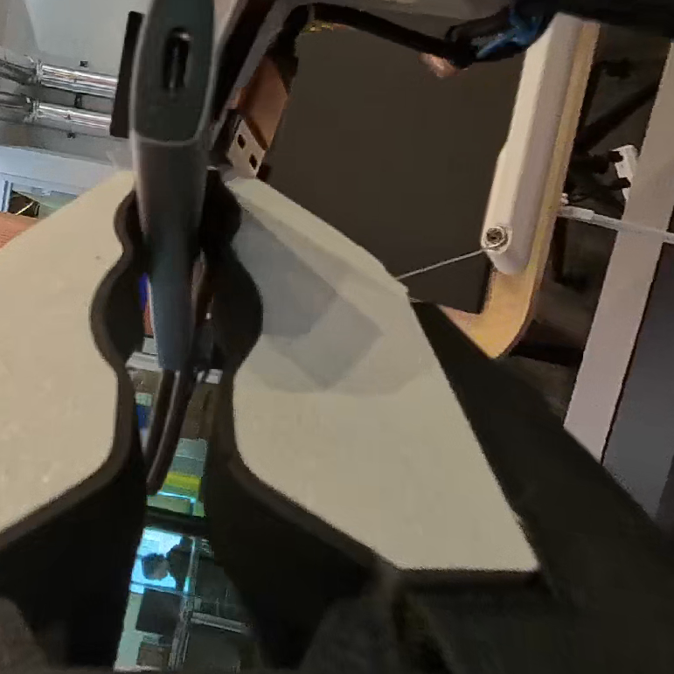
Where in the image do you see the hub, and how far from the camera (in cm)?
(171, 119), 7.7 cm

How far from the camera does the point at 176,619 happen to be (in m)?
5.061

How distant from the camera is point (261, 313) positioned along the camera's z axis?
92mm

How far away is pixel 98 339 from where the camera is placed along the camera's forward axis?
8.4cm

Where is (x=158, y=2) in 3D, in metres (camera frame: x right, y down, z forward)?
(-0.021, -0.039, 0.074)

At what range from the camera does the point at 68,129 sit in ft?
13.750

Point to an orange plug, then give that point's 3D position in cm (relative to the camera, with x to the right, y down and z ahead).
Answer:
[257,119], at (-1.6, -4.4, 13.5)

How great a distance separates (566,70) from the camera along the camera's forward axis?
0.357m

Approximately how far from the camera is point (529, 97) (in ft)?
1.147

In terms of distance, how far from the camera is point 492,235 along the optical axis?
367 millimetres

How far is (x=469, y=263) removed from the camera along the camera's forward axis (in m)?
0.388
